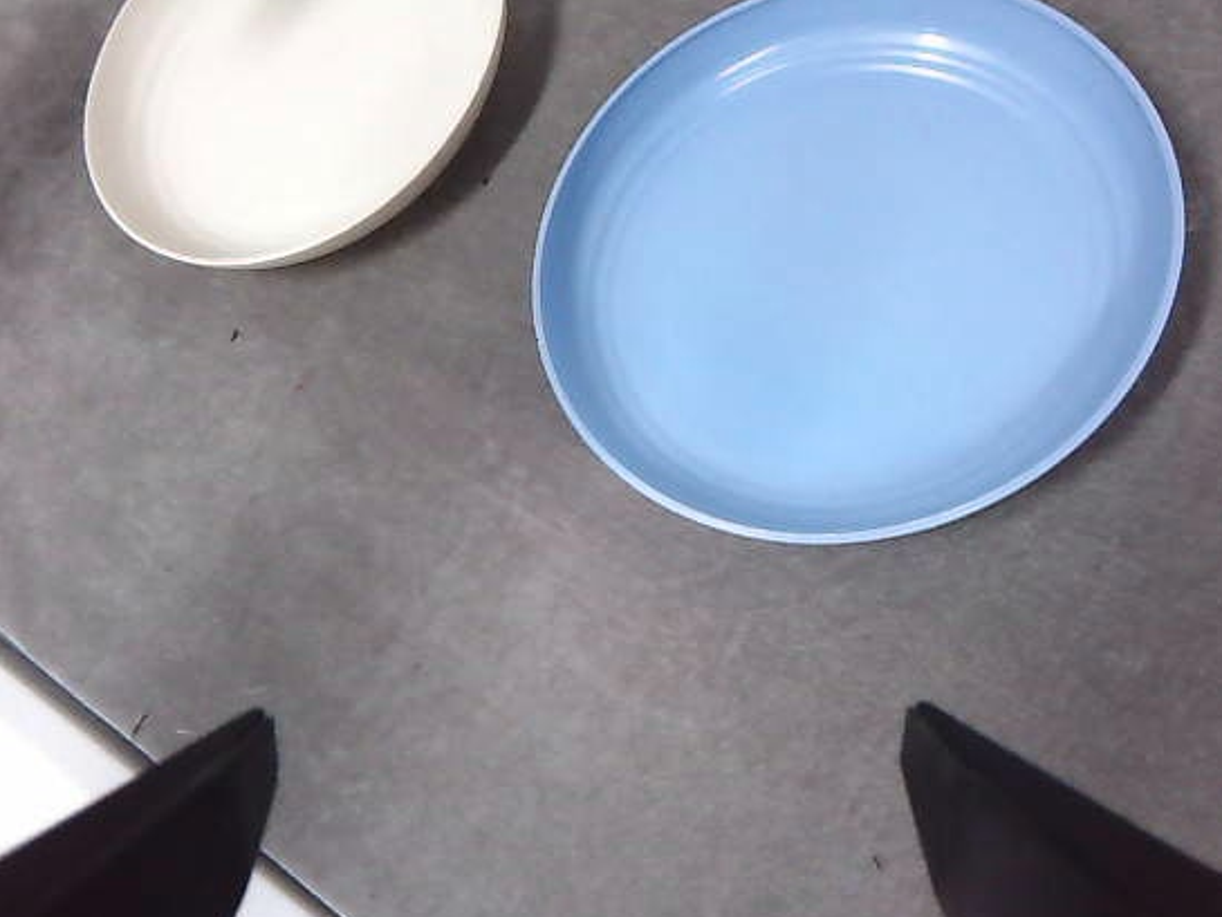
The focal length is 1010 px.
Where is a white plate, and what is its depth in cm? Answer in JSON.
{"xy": [281, 102], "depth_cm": 43.8}
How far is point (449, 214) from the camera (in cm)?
40.1
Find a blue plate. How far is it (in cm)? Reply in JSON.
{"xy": [864, 241], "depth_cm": 33.9}
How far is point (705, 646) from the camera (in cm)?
32.2
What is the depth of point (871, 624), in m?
0.308
